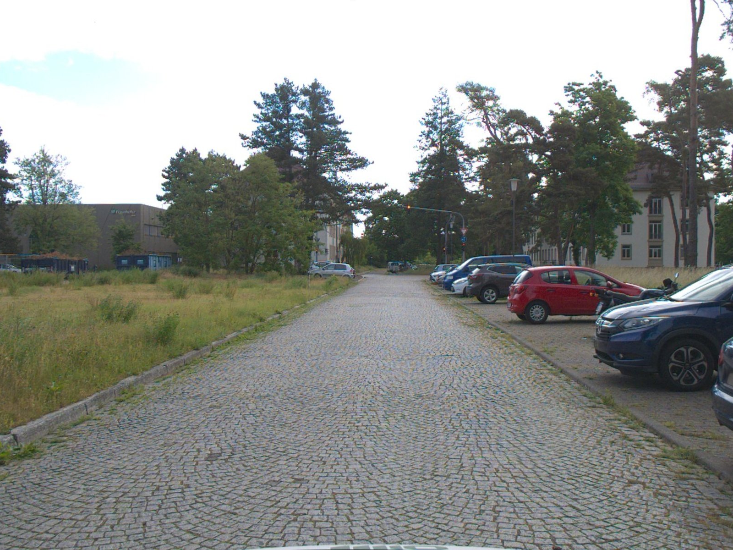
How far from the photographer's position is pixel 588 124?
240 ft

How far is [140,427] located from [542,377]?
5689mm

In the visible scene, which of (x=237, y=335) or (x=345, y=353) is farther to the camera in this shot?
(x=237, y=335)

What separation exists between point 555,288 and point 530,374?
9.47 metres

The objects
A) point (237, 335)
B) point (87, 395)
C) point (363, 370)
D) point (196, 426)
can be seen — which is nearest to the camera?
point (196, 426)

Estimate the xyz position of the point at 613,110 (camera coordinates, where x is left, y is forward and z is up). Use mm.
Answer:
(-23658, 71338, 14989)

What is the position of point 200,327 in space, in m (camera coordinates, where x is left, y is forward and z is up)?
(3.40, 15.09, -1.01)

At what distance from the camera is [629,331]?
963 centimetres

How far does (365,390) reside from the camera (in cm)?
896

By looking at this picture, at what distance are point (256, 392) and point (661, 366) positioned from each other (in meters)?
5.16

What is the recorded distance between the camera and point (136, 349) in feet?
37.1

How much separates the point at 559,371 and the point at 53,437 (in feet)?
23.6

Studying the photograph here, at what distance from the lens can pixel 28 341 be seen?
927cm

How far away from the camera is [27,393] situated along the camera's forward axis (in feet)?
26.1

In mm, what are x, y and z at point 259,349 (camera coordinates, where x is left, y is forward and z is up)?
(1959, 13466, -1298)

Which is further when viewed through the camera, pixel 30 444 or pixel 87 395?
pixel 87 395

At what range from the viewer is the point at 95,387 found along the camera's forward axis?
888 cm

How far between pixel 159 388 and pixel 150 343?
2.80m

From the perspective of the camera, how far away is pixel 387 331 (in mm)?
16129

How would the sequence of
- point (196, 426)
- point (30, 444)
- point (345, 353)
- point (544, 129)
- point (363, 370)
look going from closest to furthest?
point (30, 444), point (196, 426), point (363, 370), point (345, 353), point (544, 129)

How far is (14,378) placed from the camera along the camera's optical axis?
803 cm

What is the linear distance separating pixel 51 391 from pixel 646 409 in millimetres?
6625

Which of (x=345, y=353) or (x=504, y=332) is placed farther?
(x=504, y=332)
